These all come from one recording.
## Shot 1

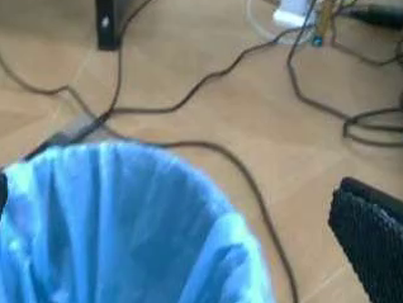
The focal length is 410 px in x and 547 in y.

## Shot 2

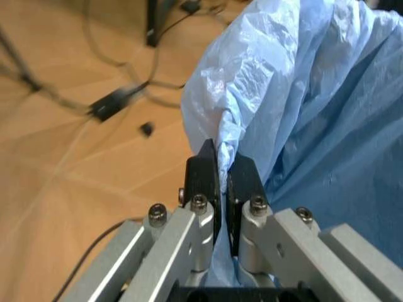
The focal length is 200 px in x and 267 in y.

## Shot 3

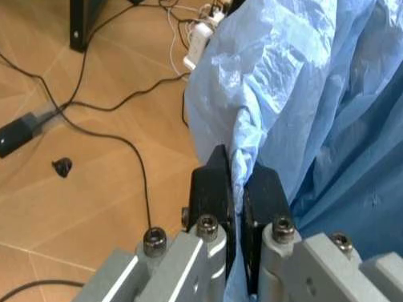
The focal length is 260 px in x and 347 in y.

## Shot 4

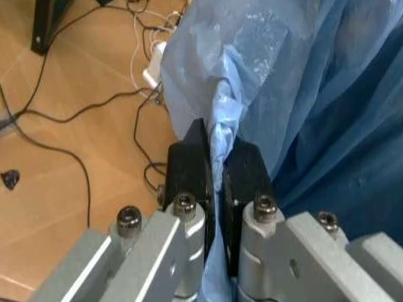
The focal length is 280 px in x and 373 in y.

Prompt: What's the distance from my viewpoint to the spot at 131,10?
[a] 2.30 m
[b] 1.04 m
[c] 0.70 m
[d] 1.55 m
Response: [d] 1.55 m

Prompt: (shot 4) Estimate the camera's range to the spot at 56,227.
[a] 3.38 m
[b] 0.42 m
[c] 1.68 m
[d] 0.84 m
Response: [d] 0.84 m

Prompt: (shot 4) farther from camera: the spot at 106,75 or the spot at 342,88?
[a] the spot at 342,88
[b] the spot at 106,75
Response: [b] the spot at 106,75

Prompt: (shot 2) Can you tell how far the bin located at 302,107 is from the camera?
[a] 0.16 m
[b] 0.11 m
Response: [a] 0.16 m

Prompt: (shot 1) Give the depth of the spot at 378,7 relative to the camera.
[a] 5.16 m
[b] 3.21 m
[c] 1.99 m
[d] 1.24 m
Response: [d] 1.24 m

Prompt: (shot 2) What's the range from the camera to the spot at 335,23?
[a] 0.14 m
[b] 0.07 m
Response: [a] 0.14 m

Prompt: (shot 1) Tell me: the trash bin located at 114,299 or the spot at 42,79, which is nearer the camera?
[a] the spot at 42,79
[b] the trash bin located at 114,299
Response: [b] the trash bin located at 114,299

